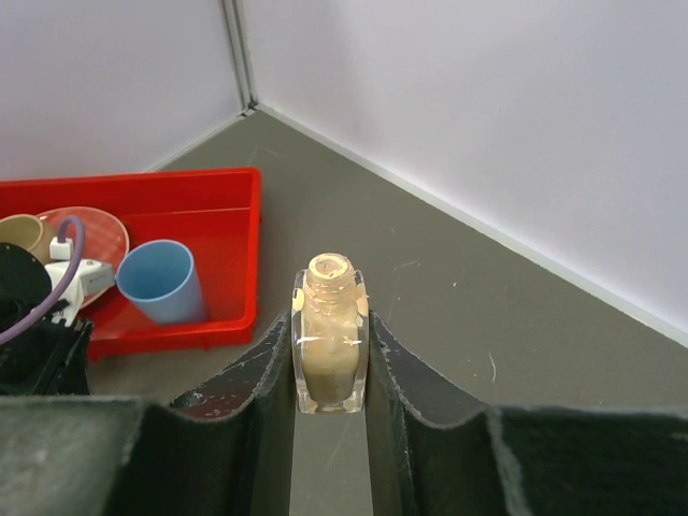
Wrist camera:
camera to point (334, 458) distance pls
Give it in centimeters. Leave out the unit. 48.9
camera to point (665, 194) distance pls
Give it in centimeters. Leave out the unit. 51.3
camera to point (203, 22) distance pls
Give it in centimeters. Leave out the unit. 78.5
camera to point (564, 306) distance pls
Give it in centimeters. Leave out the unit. 61.7
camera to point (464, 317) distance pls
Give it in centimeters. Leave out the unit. 60.5
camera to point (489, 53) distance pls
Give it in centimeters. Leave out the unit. 55.0
